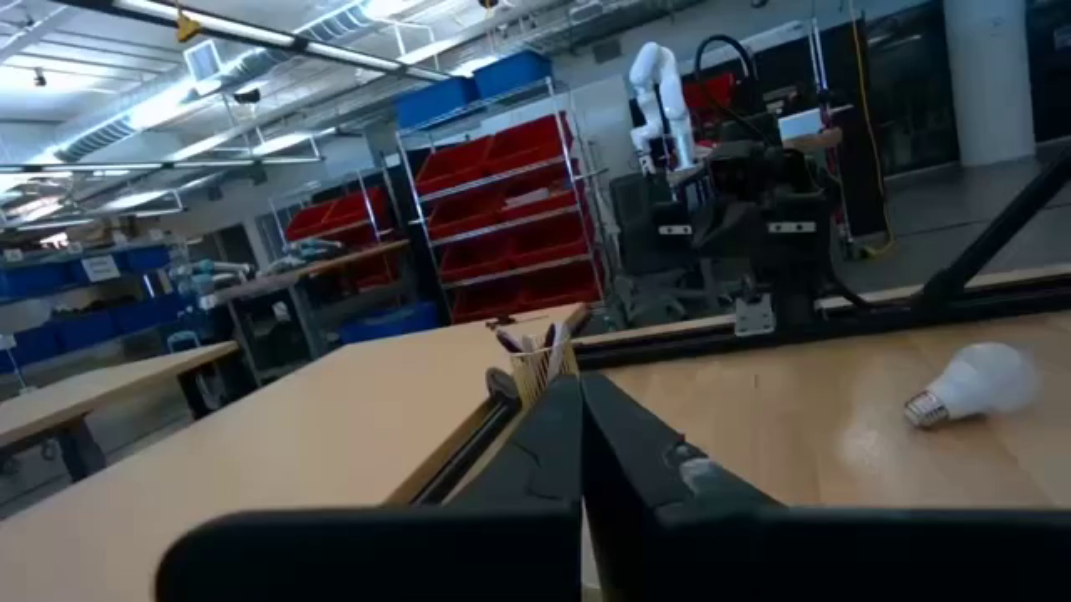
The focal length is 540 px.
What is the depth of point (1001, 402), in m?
0.437
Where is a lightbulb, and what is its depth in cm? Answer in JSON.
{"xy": [988, 383], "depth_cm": 42.7}
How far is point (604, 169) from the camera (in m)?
4.124
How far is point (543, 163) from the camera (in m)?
3.683
